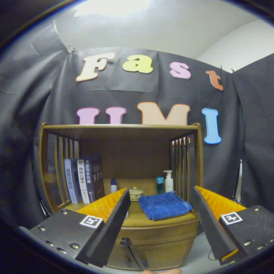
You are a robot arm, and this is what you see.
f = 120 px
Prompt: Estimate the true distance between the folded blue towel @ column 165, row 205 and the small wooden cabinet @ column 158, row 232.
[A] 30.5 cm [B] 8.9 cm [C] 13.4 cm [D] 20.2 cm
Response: [C] 13.4 cm

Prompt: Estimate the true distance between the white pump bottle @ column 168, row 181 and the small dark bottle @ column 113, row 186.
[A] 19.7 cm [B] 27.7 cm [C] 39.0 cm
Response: [B] 27.7 cm

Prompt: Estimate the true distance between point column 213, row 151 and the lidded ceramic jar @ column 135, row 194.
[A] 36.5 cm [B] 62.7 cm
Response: [B] 62.7 cm

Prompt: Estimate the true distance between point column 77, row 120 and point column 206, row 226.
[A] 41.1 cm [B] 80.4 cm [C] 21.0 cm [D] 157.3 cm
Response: [B] 80.4 cm

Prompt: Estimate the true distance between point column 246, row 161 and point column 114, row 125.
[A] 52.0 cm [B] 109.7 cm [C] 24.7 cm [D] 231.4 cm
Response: [B] 109.7 cm

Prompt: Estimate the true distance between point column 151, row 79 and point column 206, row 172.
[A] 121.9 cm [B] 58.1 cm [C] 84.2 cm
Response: [C] 84.2 cm

